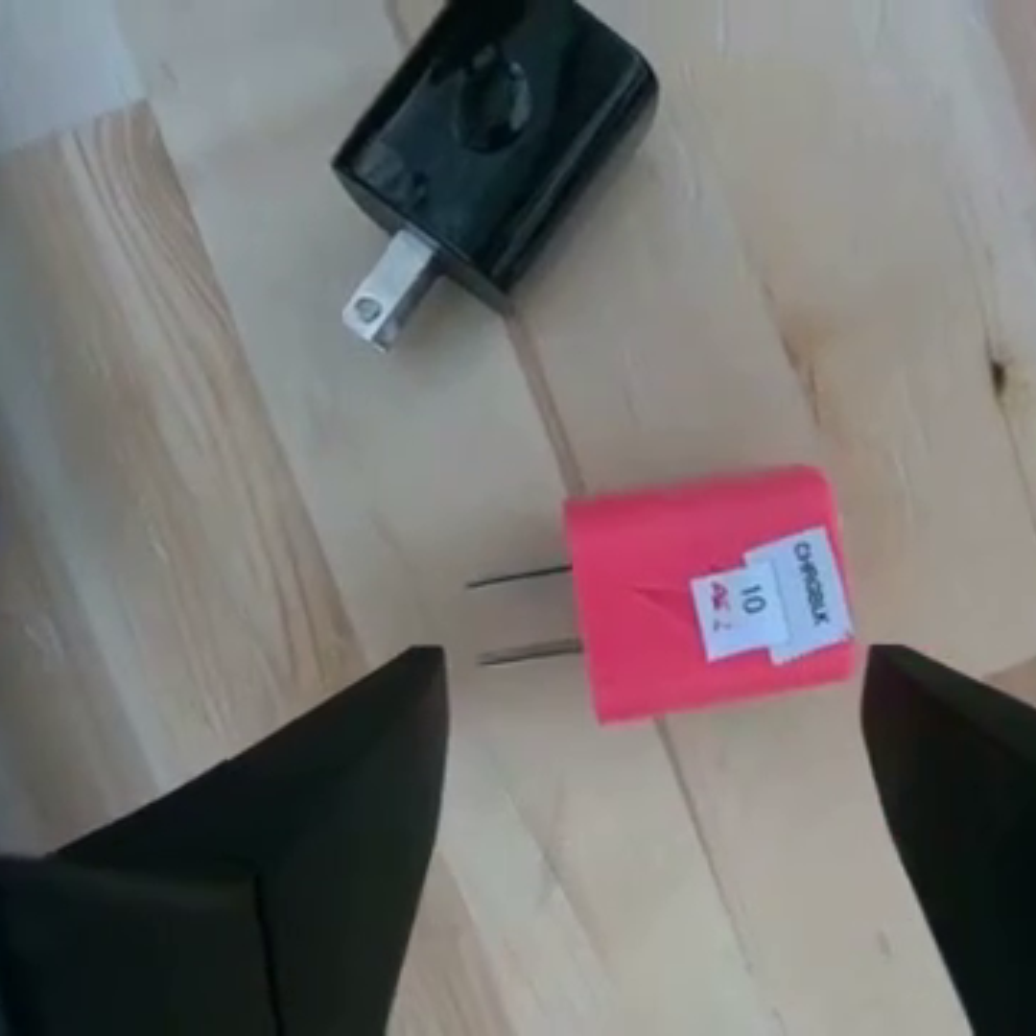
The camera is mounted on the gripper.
How far apart, point to point, are the pink charger at [718, 623] and the black plug at [510, 105]? Give it in cm. Number only.
=> 7.7
How far back from the lens is the pink charger? Give it in cm. Number only.
=> 13.1
How wide does the pink charger measure? Give it in cm. Number only.
=> 3.7
